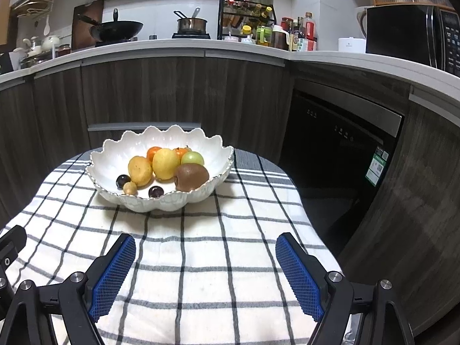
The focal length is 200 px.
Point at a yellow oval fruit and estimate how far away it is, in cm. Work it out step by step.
Pixel: (139, 171)
Edge pixels: (129, 174), (152, 167)
Size in pixels = √((152 - 129)² + (174 - 167)²) = 24 px
Real size ≈ 4.6 cm
Distance = focal length · real size / size in pixels = 200 · 4.6 / 24 = 38.3 cm
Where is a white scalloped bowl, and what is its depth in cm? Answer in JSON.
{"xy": [114, 154], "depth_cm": 41.6}
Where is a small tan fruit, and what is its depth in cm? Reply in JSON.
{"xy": [130, 188], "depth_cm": 33.7}
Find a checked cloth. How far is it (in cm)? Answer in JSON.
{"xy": [202, 265], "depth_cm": 24.8}
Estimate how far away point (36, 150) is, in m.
0.867
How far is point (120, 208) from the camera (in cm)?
33.1
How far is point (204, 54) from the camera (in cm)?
72.6
